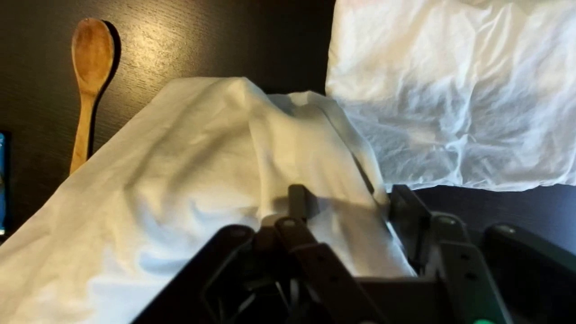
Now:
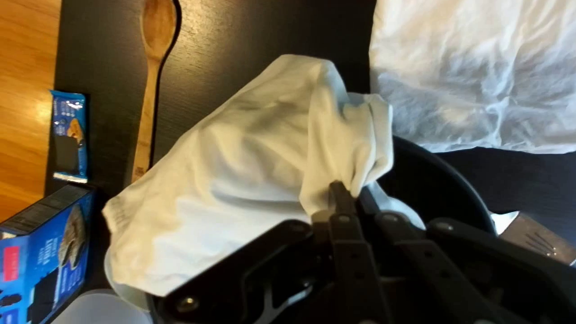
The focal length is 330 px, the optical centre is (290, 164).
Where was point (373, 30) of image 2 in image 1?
[329, 67]
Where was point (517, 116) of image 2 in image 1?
[477, 154]
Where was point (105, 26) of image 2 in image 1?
[30, 57]
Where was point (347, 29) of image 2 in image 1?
[302, 65]
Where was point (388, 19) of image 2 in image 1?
[343, 55]
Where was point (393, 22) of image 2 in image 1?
[348, 59]
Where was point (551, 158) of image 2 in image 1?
[511, 195]
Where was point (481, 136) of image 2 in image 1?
[442, 174]
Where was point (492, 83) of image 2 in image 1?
[450, 120]
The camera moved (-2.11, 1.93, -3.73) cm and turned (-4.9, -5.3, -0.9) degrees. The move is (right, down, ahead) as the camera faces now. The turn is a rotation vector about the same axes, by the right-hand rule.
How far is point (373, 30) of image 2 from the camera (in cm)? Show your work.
Match in image 1: (329, 67)
Lens distortion: small
Without the rotation = (329, 67) rotated by (4.9, 5.3, 0.9) degrees = (364, 35)
Parallax in x = 364 − 373 = -9 px, too small to triangulate
Depth ≈ 42.9 cm
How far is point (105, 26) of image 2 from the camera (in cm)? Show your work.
Match in image 1: (30, 57)
Lens distortion: small
Without the rotation = (30, 57) rotated by (4.9, 5.3, 0.9) degrees = (71, 29)
Parallax in x = 71 − 105 = -34 px
Pixels from centre = 71 − 290 = -219 px
Depth = (focal length × move right − pixels from centre × move ahead) / parallax = (330 × (-2.11) − (-219) × (-3.73)) / (-34) = (-696.3 − 816.87) / (-34) = -1513.17 / (-34) = 44.5 cm
